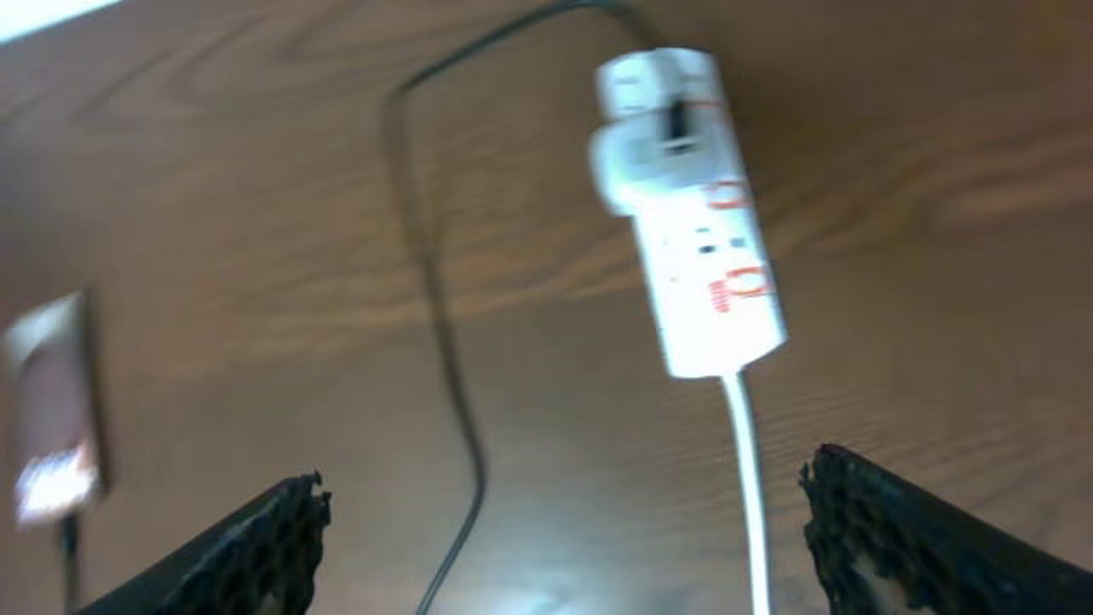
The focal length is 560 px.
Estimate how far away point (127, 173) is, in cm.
45.9
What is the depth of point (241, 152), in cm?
43.8
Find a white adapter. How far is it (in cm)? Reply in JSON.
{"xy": [670, 180], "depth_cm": 30.3}
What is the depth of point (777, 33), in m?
0.361
